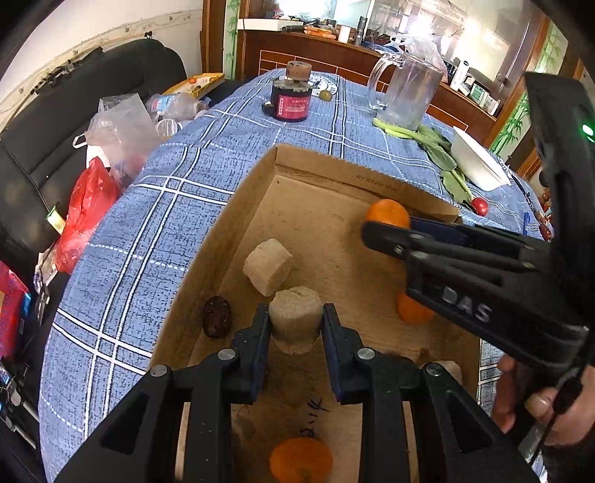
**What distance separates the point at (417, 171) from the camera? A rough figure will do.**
Roughly 27 centimeters from the viewpoint.

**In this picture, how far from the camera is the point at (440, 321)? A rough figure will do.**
Somewhere near 17 centimeters.

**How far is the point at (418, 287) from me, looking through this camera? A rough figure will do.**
Somewhere near 8 centimeters.

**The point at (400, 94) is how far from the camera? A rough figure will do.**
Depth: 28 centimeters.

